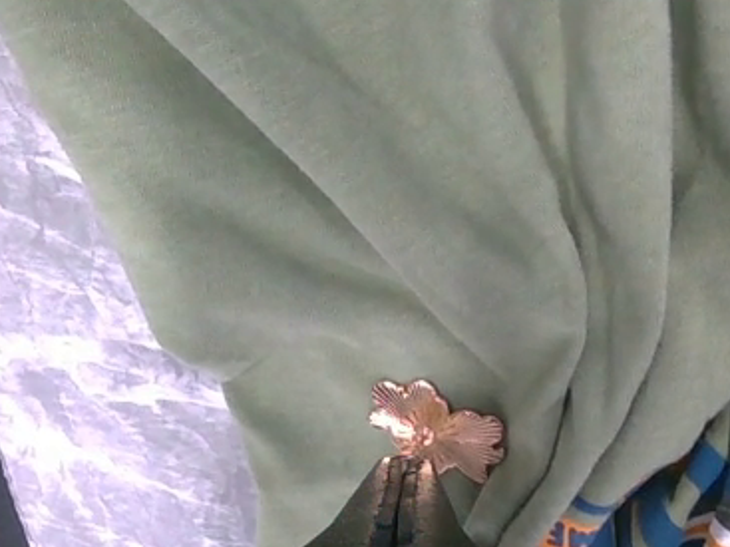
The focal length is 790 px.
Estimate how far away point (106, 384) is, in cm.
18.1
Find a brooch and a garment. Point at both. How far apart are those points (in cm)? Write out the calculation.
Brooch: pixel (462, 442), depth ≈ 16.3 cm
Garment: pixel (595, 166), depth ≈ 12.2 cm
Difference in the image plane ≈ 5.0 cm
Depth difference = 16.3 - 12.2 = 4.1 cm
Distance = √(difference in the image plane² + depth difference²) = √(5.0² + 4.1²) = 6.5 cm
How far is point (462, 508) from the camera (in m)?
0.170
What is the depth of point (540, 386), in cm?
14.9
